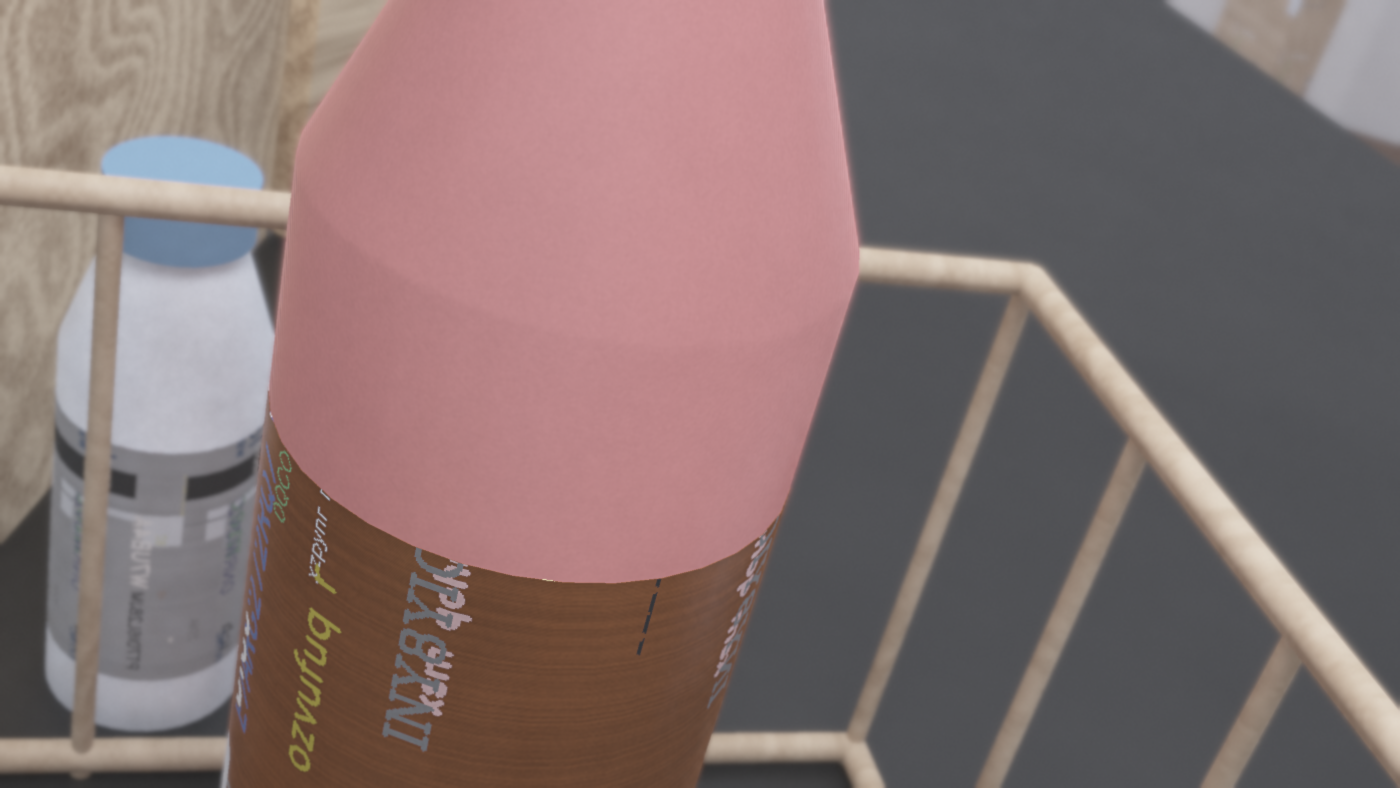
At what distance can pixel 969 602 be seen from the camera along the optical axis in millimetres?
487

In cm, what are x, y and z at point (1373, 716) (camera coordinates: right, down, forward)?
(9.8, 4.7, 24.2)

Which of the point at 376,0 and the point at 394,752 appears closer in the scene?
the point at 394,752

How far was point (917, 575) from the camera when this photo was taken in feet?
1.263

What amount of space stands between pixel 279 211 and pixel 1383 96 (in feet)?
9.976

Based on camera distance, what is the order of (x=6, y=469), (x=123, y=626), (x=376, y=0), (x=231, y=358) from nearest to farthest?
(x=231, y=358), (x=123, y=626), (x=6, y=469), (x=376, y=0)

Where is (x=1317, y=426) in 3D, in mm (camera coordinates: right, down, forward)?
(235, 12, 635)

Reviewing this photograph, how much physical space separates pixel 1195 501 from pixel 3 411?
271mm

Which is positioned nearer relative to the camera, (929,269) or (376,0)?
(929,269)

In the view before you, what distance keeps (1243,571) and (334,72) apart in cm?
37.0

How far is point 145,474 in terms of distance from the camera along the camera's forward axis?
336 millimetres

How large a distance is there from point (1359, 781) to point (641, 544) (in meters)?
0.323

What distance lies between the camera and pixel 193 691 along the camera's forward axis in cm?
37.4

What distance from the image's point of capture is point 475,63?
19.0cm

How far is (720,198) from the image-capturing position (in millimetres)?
194

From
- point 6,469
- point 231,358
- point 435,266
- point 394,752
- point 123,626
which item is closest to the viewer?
point 435,266

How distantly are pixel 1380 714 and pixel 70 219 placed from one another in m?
0.309

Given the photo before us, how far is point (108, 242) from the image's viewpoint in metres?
0.291

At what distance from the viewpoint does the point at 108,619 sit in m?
0.356

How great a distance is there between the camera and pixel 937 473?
543 mm

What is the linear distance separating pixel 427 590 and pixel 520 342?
4.0cm

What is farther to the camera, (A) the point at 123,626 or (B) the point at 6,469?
(B) the point at 6,469

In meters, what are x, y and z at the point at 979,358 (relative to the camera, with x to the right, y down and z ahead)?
(0.103, -0.013, 0.618)
